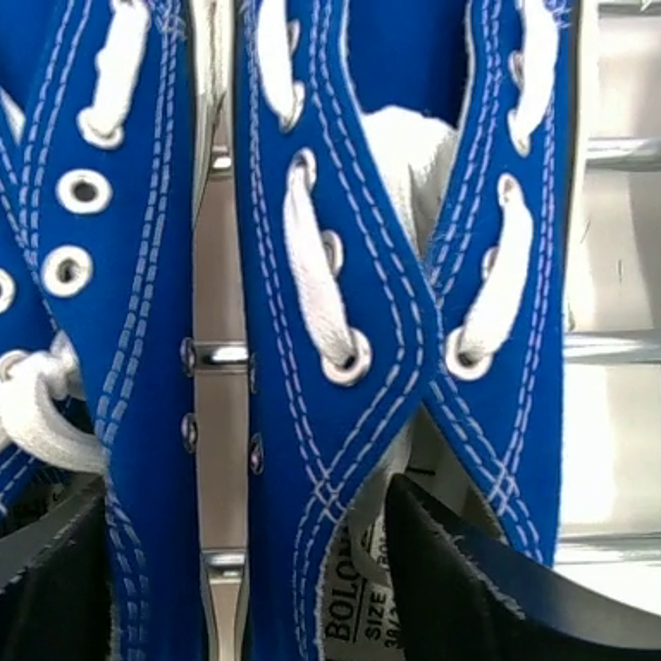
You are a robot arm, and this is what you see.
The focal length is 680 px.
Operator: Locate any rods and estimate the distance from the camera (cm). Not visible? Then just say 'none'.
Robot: (637, 348), 19.4 cm
